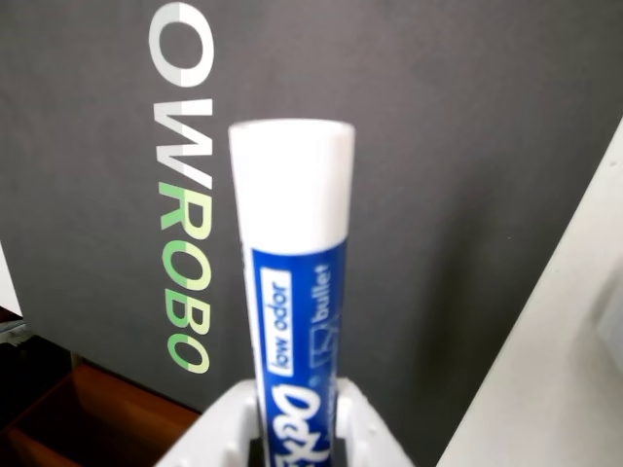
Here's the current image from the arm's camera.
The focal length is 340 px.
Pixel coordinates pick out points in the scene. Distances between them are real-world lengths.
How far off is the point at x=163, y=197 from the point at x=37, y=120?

around 0.106 metres

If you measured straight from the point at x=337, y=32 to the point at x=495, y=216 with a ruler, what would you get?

around 0.109 metres

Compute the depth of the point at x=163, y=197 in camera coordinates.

around 0.217 metres

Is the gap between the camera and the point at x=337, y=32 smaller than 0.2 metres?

yes

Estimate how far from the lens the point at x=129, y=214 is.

around 0.233 metres

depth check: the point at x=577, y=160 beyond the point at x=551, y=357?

no

